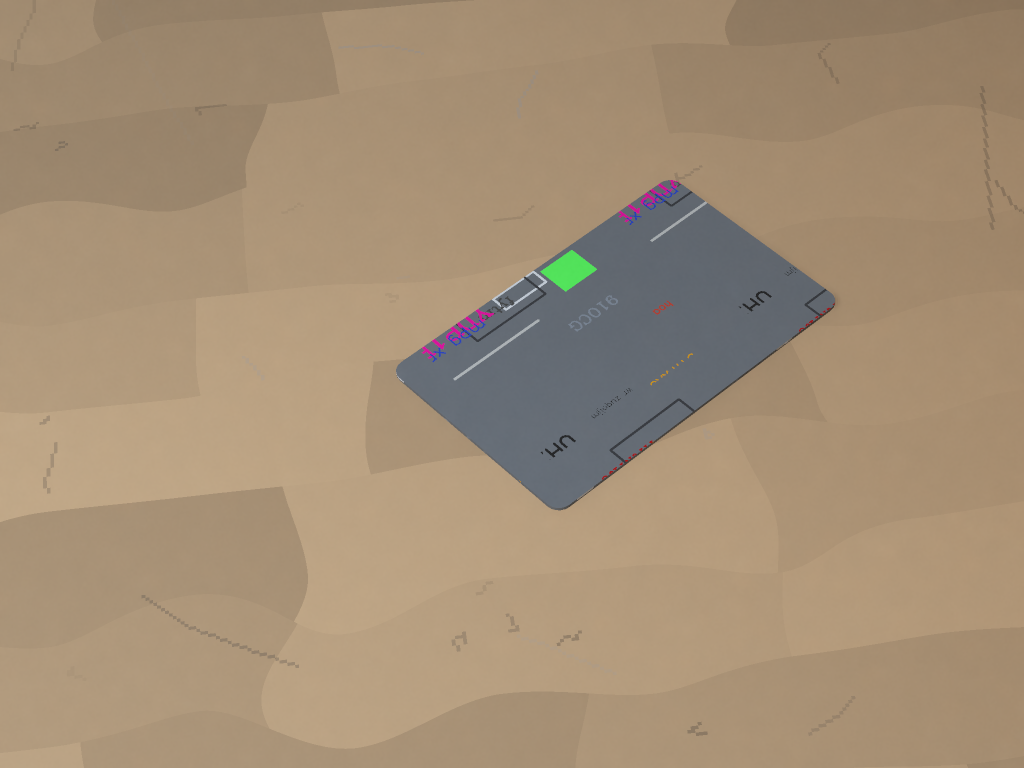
Operator: Checking: how far is the surface at (815, 313) from my camera right now?
a) 21.3 inches
b) 14.8 inches
Robot: a) 21.3 inches
Operator: Quick one: depth of the card seen at (614, 342)?
a) 14.4 inches
b) 21.1 inches
Robot: b) 21.1 inches
Operator: distance from the card seen at (614, 342) to the surface at (815, 313)?
a) 1.8 inches
b) 0.9 inches
Robot: a) 1.8 inches
Operator: Tell me how far into the scene the surface at (716, 261) sits, measured from the camera.
a) 21.7 inches
b) 12.2 inches
c) 6.9 inches
Robot: a) 21.7 inches
